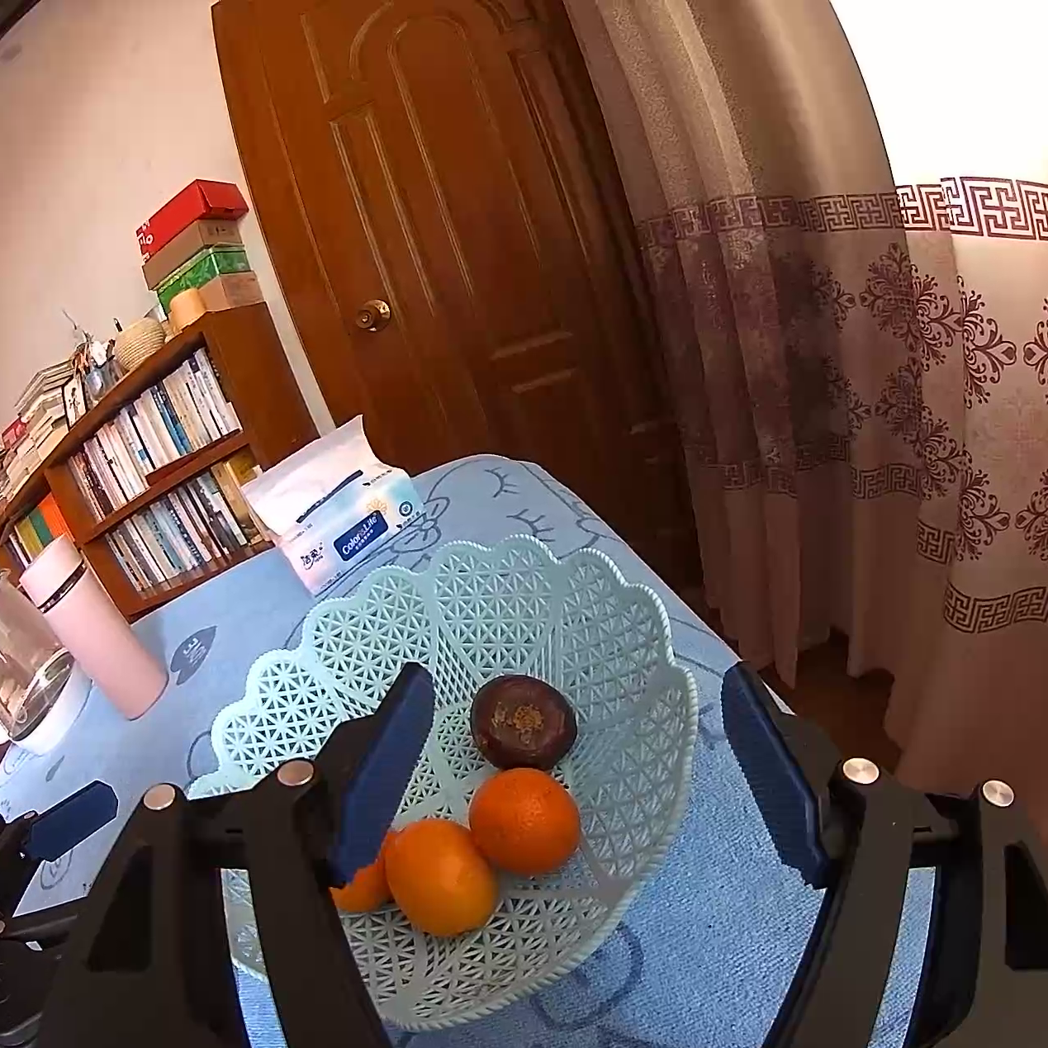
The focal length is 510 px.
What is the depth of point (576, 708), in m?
0.206
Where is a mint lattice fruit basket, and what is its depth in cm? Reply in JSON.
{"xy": [503, 609], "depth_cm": 24.4}
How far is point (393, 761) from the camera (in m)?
0.088
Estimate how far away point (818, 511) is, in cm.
78.9
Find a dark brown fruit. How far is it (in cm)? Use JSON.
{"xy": [521, 724], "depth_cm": 18.6}
